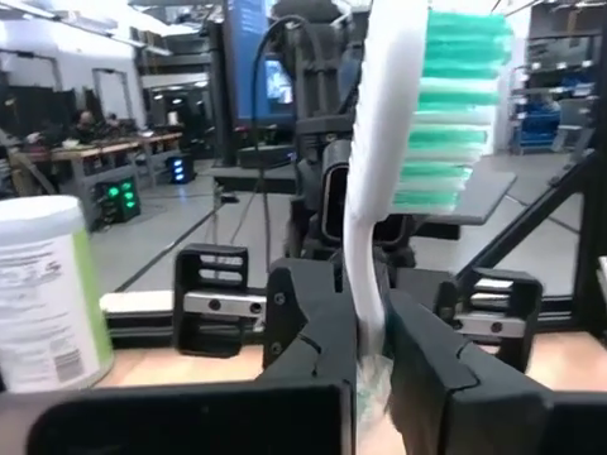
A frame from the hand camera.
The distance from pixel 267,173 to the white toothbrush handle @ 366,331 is 103.5 cm.
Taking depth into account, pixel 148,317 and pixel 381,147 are 60.0 cm apart.
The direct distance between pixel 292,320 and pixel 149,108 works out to 536.8 cm.
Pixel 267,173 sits 109.4 cm from the camera.
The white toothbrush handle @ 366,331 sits 7.8 cm from the camera.
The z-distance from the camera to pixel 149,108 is 502.7 cm.
